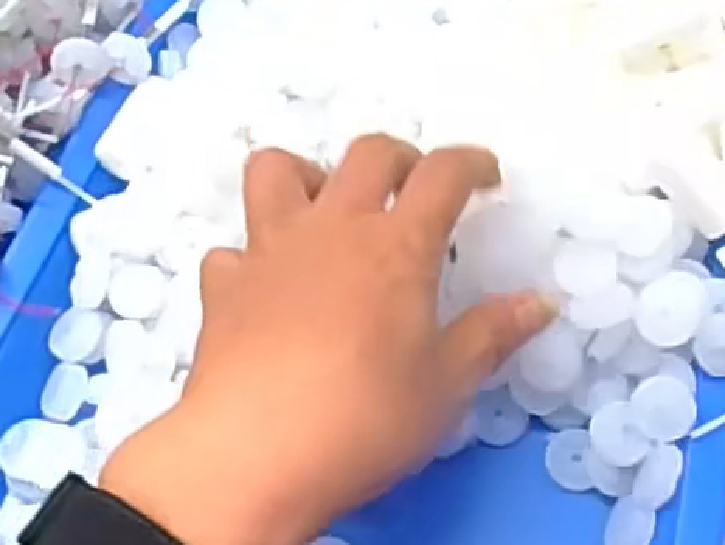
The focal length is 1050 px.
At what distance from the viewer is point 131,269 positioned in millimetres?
391

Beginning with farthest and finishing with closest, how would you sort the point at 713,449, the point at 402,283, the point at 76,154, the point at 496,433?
1. the point at 76,154
2. the point at 496,433
3. the point at 713,449
4. the point at 402,283

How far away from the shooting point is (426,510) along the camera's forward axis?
367 millimetres

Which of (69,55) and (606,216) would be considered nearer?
(606,216)

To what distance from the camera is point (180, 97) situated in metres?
0.42

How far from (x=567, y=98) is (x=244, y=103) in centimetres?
12.6

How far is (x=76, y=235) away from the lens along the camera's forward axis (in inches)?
15.70

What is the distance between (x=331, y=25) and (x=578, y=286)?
164 mm

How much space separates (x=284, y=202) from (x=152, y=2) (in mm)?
152

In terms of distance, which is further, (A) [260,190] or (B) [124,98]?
(B) [124,98]

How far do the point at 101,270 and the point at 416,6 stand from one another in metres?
0.17

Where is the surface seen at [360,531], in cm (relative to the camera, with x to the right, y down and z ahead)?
(0.0, 8.7, 36.2)

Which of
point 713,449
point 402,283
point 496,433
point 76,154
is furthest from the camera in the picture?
point 76,154

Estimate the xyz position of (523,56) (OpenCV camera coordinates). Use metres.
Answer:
(0.064, -0.085, 0.407)

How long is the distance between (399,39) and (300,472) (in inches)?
8.79

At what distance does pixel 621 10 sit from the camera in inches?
15.83

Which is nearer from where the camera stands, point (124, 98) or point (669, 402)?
point (669, 402)

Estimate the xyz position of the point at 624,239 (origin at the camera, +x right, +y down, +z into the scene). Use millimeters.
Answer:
(88, -11, 347)

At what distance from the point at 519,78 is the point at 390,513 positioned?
6.67 inches

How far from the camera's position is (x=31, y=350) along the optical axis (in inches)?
15.31

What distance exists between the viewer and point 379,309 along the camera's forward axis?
0.947 feet

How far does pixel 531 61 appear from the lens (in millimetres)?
405

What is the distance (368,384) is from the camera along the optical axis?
274mm
